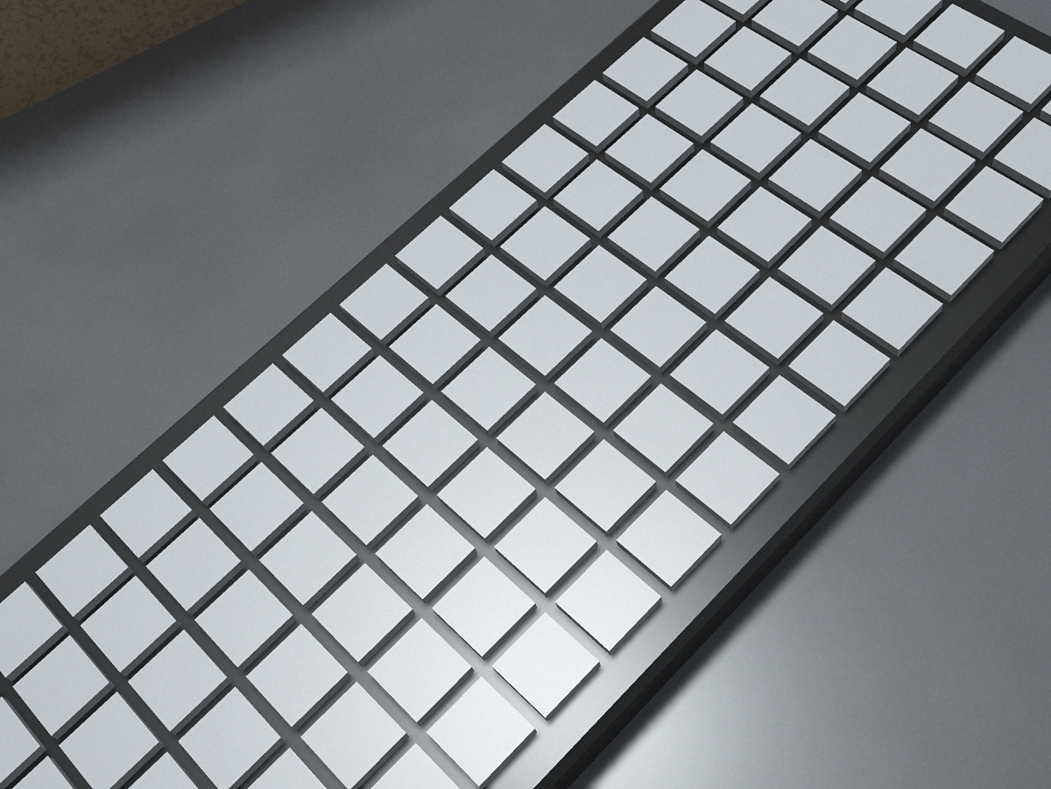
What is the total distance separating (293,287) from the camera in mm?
355

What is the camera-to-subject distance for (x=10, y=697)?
0.966 feet

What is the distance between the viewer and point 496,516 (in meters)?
0.294

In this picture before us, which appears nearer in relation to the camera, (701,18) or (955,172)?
(955,172)

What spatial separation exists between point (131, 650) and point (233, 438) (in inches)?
2.13

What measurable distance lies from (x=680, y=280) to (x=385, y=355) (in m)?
0.074

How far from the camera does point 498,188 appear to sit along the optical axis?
33.9cm

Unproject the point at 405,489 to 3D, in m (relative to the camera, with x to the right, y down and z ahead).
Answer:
(-0.027, 0.022, 0.301)

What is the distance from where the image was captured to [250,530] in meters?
0.302

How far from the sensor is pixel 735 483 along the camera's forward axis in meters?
0.289

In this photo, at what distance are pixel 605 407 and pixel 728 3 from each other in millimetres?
127

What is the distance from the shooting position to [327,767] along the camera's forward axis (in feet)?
0.904

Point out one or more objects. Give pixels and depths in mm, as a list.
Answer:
- keyboard (548, 415): 304 mm

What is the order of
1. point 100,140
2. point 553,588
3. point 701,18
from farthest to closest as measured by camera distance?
1. point 100,140
2. point 701,18
3. point 553,588

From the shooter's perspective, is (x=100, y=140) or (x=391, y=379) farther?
(x=100, y=140)

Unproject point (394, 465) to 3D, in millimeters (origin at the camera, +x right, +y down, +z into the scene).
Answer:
(-30, 17, 308)

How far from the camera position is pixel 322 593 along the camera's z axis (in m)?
0.294

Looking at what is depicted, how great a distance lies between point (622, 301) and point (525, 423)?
0.039m
